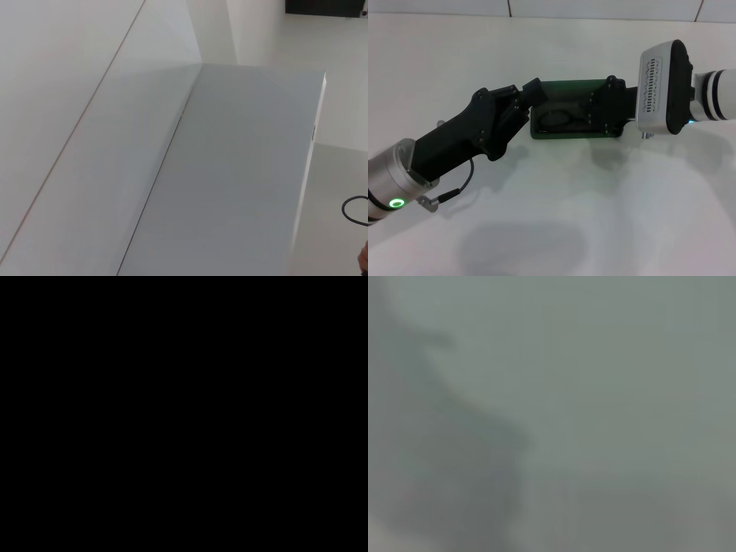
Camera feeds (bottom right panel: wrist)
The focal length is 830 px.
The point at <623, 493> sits 33.0 centimetres from the camera.
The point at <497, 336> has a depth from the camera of 36.3 centimetres.
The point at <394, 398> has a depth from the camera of 31.4 centimetres.
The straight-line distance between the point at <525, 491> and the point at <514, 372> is 6.2 centimetres.
